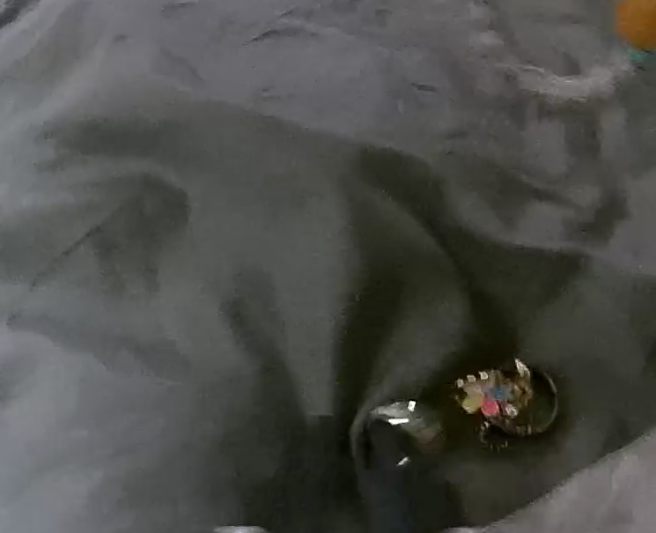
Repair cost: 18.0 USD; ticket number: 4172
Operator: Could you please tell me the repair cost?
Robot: The repair cost is 18.0 USD.
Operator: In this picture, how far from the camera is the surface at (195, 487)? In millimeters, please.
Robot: Maybe 111 mm.
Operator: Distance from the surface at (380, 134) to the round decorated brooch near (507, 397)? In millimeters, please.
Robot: About 96 mm, straight-line.
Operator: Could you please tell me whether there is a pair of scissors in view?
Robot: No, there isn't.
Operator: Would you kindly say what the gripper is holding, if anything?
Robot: Nothing that can be clearly seen.
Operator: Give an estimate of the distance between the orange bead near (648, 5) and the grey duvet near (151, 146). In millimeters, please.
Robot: Looks like 131 mm.
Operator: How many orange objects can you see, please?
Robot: Just one.
